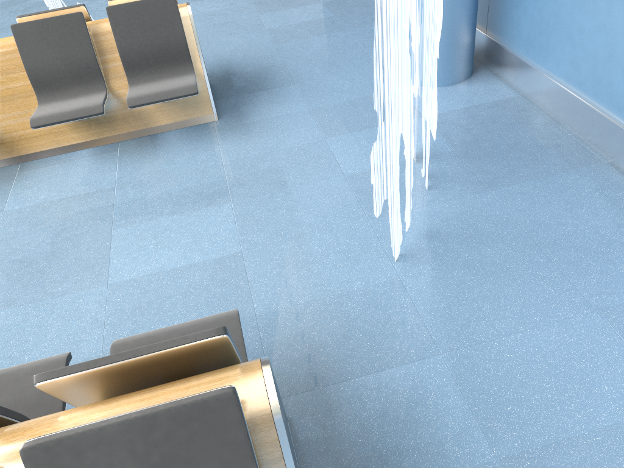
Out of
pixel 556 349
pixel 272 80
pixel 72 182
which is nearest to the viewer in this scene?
pixel 556 349

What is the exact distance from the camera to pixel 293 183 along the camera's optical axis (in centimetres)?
345

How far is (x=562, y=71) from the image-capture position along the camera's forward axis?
3.52 metres

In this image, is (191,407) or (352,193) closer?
(191,407)

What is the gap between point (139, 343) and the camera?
202cm

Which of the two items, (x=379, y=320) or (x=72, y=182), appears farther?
(x=72, y=182)

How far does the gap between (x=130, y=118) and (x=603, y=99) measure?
323 centimetres

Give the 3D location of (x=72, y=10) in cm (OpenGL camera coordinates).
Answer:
(-174, 162, -393)

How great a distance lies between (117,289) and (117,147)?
1598mm

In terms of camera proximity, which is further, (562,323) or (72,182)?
(72,182)

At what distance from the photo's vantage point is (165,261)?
3005mm

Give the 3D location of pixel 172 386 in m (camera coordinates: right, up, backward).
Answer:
(-0.36, -0.40, -1.41)

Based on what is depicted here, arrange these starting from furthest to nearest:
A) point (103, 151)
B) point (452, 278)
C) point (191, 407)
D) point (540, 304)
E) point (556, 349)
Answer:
point (103, 151)
point (452, 278)
point (540, 304)
point (556, 349)
point (191, 407)

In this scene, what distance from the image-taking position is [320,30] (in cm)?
549

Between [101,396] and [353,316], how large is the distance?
1280mm

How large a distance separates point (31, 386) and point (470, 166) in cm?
264

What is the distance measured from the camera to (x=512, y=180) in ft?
10.5

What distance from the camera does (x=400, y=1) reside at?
2056 mm

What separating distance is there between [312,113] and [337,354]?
2290mm

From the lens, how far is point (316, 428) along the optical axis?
83.6 inches

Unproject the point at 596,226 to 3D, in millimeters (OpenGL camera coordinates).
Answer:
(1487, 40, -2821)

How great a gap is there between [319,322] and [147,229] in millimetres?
1320

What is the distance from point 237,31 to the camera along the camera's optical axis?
5727mm
